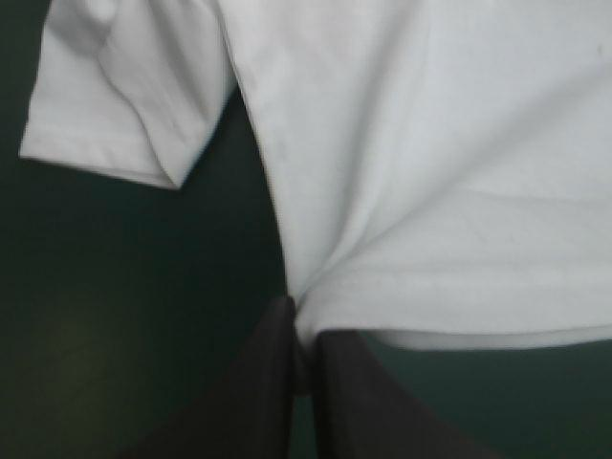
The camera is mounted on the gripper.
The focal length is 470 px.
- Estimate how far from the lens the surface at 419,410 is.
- The surface at 419,410 sits about 7.1 cm away.
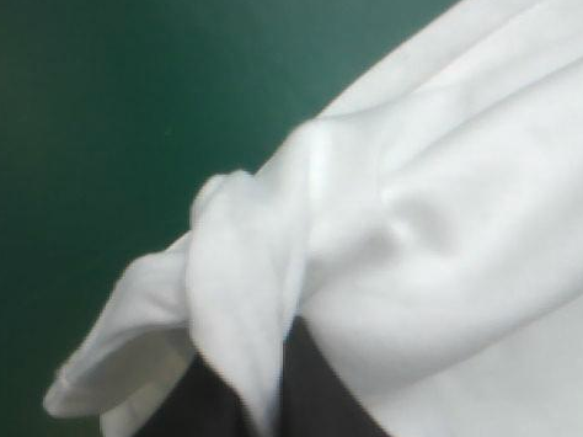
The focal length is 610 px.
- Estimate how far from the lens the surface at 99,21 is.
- The surface at 99,21 sits about 18.4 cm away.
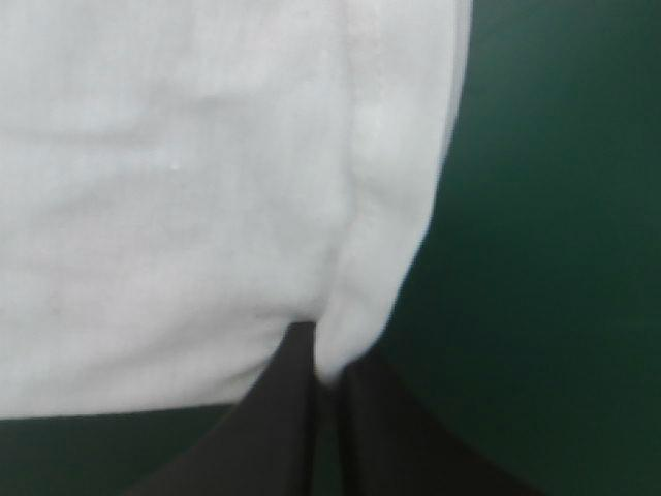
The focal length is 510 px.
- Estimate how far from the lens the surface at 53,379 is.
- The surface at 53,379 sits about 11.6 cm away.
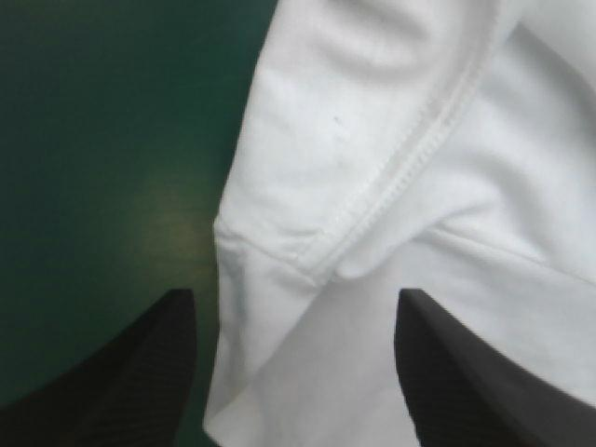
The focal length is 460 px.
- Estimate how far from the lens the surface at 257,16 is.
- The surface at 257,16 sits about 14.1 cm away.
